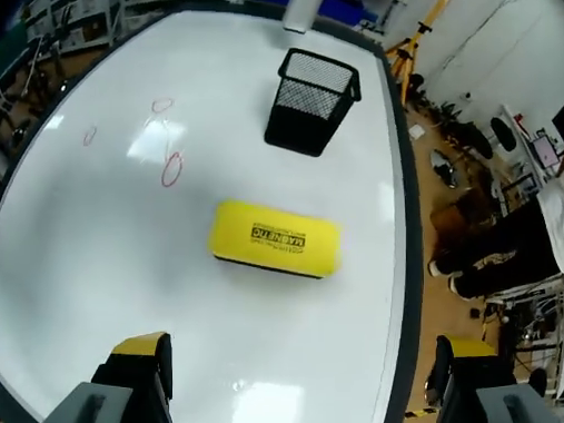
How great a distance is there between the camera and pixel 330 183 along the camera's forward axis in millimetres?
263

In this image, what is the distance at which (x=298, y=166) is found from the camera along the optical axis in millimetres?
263

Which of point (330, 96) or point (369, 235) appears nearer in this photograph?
point (330, 96)

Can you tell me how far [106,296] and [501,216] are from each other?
2460 mm

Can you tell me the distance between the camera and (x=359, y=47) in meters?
0.50

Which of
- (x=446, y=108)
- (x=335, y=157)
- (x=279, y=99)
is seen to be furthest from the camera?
(x=446, y=108)

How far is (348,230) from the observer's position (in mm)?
241

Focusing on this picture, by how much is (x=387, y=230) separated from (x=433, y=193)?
1568 millimetres

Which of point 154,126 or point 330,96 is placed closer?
point 330,96

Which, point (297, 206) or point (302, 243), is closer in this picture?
point (302, 243)

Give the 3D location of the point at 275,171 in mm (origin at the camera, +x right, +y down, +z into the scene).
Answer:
(-8, -43, 253)

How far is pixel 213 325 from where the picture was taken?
0.18m

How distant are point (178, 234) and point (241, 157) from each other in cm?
10.7

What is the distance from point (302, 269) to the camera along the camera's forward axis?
0.619ft

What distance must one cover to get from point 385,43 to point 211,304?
2395mm

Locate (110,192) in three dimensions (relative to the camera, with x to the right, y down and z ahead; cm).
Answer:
(-18.5, -2.6, 20.4)

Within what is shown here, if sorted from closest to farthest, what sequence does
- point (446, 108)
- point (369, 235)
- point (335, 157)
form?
point (369, 235), point (335, 157), point (446, 108)

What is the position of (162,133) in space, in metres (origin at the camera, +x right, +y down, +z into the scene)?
(-0.144, -0.097, 0.247)

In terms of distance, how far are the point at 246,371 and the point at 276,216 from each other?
0.14 meters

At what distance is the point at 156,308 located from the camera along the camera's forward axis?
171mm

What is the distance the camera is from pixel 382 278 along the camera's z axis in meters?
0.23

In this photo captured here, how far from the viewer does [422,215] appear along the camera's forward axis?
1.35 meters

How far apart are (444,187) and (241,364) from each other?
1923 millimetres
